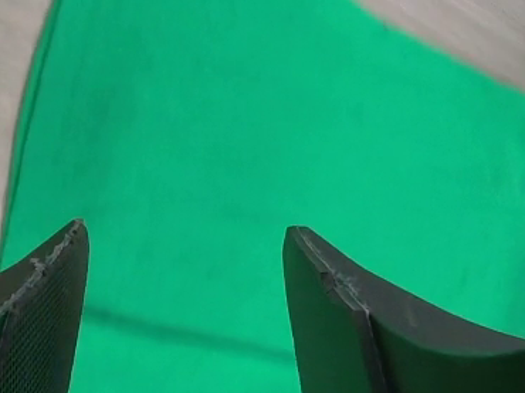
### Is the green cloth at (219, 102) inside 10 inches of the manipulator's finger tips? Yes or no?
yes

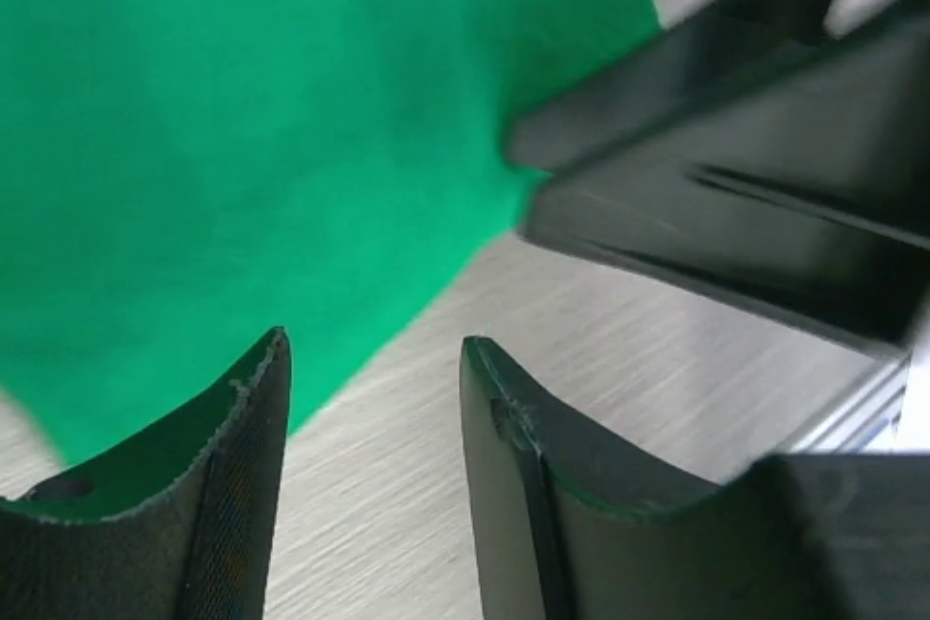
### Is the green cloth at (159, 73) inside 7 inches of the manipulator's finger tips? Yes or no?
yes

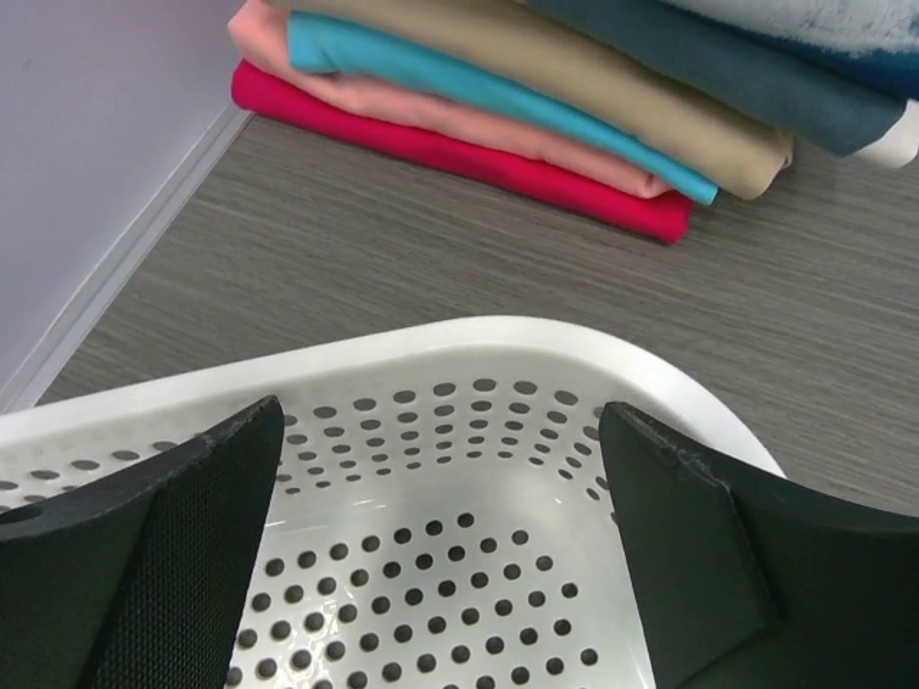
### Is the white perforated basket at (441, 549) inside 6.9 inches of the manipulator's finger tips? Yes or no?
yes

